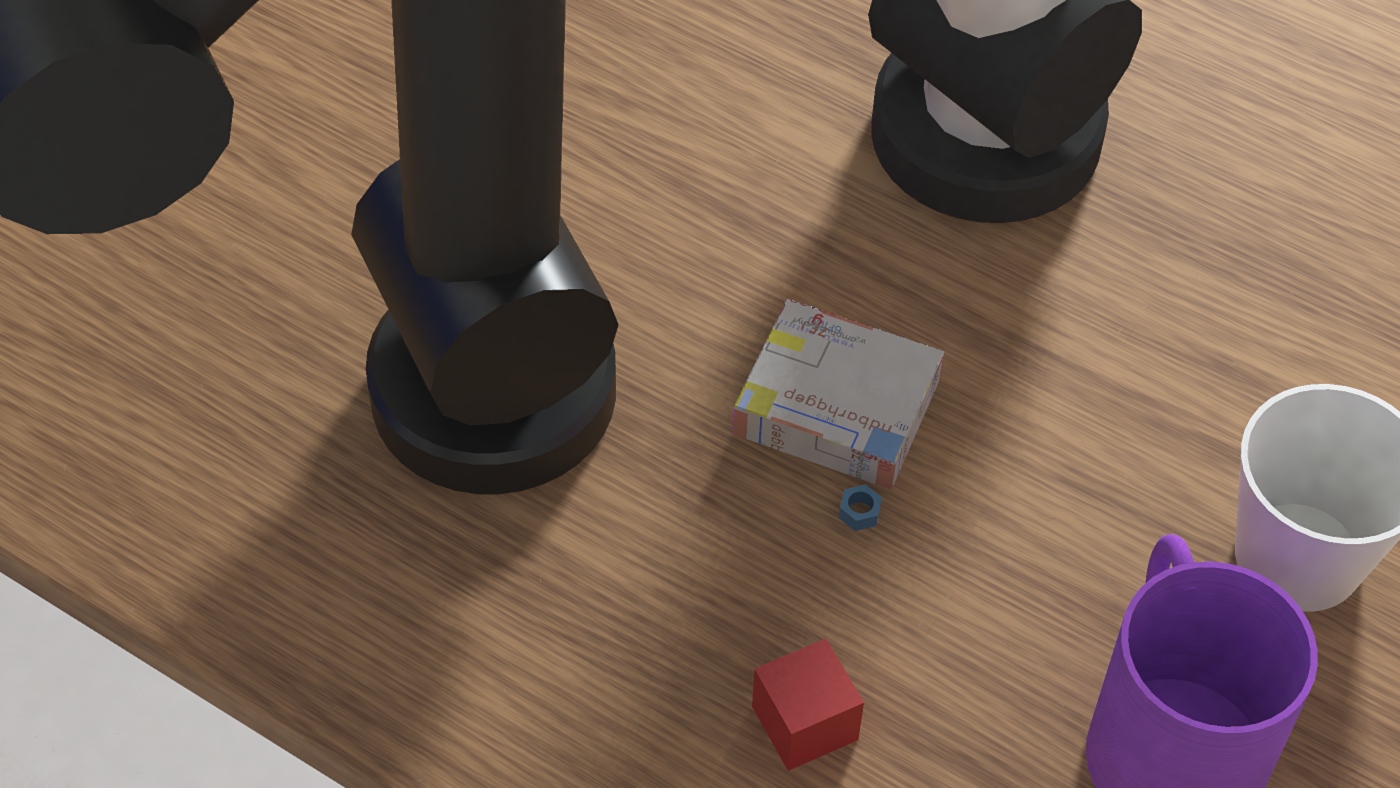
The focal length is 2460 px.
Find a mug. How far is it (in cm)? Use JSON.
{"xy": [1205, 673], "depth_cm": 116.9}
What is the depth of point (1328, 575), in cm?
116.5
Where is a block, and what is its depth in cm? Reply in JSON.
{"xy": [807, 704], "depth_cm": 113.2}
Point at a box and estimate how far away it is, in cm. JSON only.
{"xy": [838, 393], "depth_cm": 124.7}
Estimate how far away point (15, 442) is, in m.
1.25
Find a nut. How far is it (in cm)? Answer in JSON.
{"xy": [860, 497], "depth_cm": 123.6}
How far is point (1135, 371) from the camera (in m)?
1.29
